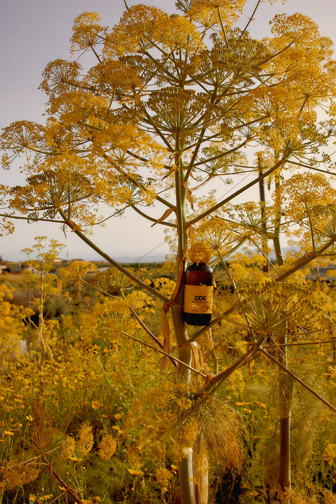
width across the amber glass bottle seen at (198,292) ... 2.2 inches.
true length of the amber glass bottle seen at (198,292) ... 6.3 inches.
larger camera distance the amber glass bottle seen at (198,292) or the thick green stalk seen at (285,419) ... The thick green stalk.
width of the thick green stalk seen at (285,419) ... 1.1 inches.
